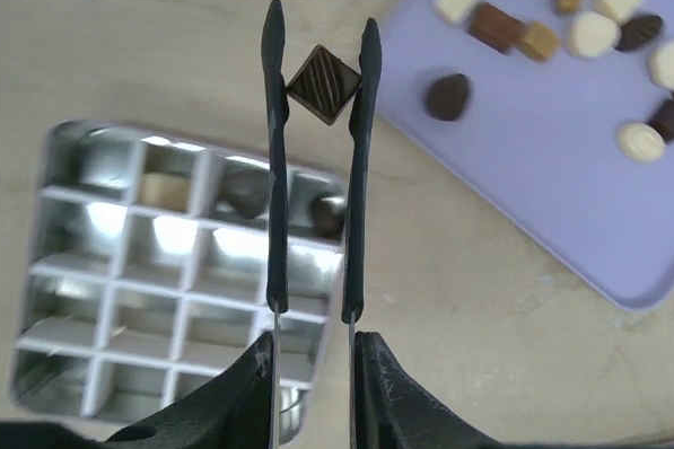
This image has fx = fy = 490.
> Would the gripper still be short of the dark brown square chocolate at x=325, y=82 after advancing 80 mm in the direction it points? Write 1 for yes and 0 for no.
0
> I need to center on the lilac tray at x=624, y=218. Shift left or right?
right
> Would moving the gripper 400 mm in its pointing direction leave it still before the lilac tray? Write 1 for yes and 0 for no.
0
